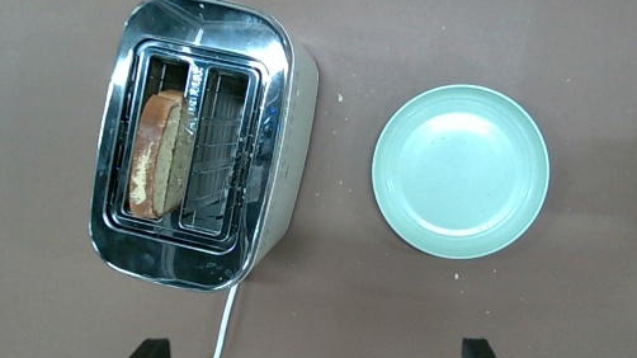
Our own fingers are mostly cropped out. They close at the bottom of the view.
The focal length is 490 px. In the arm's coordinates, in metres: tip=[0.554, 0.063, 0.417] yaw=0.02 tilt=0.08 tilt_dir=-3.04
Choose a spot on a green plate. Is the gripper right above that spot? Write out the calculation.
Green plate: at (462, 154)
Spot straight below the gripper: (370, 180)
Offset right in the picture ≈ 0.107 m
Offset up in the picture ≈ 0.031 m
Picture right, in the arm's axes = (cos(yaw), sin(yaw)) = (cos(0.02), sin(0.02)) = (1.000, 0.020)
Picture up, in the arm's axes = (-sin(yaw), cos(yaw)) = (-0.020, 1.000)
Move = offset right × picture right + offset up × picture up = 0.107 × (1.000, 0.020) + 0.031 × (-0.020, 1.000) = (0.106, 0.033) m
New position = tip + move = (0.554, 0.063) + (0.106, 0.033) = (0.660, 0.096) m
Distance to move = √(0.106² + 0.033²) = 0.111 m
Lined up (within 0.02 m)? 0.111 ≥ 0.02, so no
